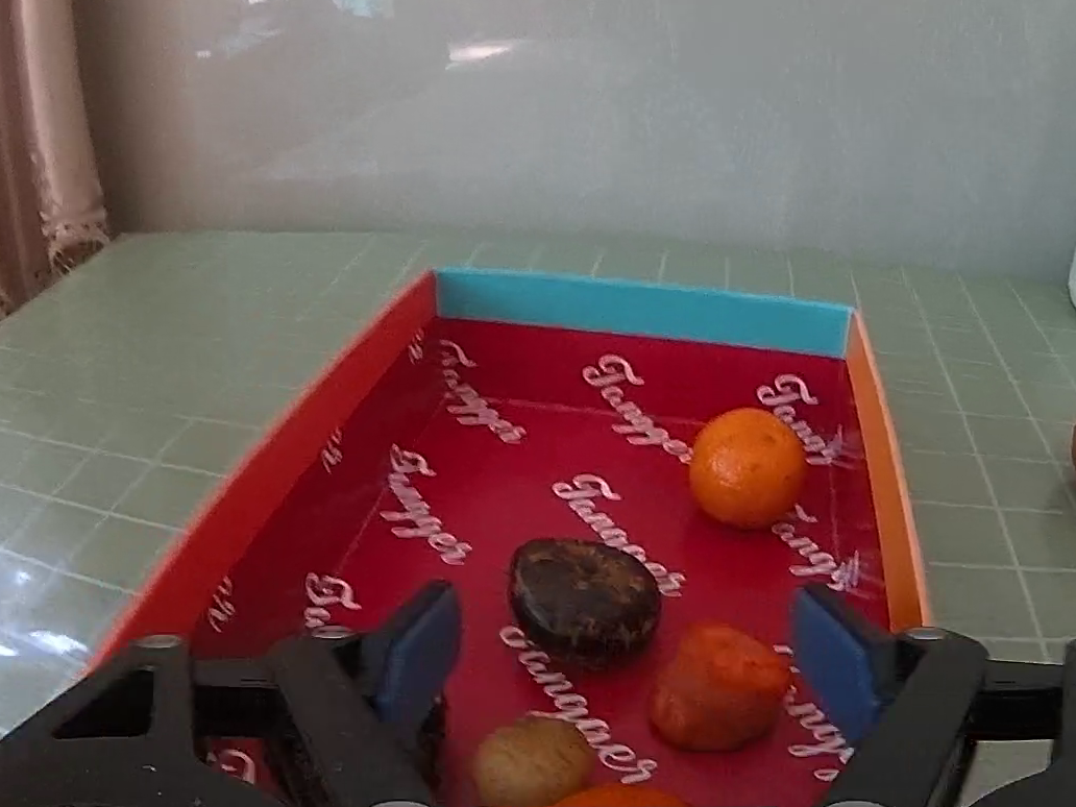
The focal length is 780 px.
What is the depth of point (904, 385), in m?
0.338
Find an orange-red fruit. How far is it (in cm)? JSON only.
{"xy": [718, 687], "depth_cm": 17.4}
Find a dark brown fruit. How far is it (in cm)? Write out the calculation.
Position in the image: (585, 602)
Edge pixels: (509, 596), (660, 612)
Span in pixels = √((660 - 509)² + (612 - 596)²) = 152 px
Actual span ≈ 3.9 cm
Depth = focal length × actual span / span in pixels = 780 × 3.9 / 152 = 20.0 cm
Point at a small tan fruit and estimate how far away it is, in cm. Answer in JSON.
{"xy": [533, 763], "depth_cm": 15.1}
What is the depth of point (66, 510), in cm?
24.1
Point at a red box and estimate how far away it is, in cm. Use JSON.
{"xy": [296, 461], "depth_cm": 20.6}
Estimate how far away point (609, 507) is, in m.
0.260
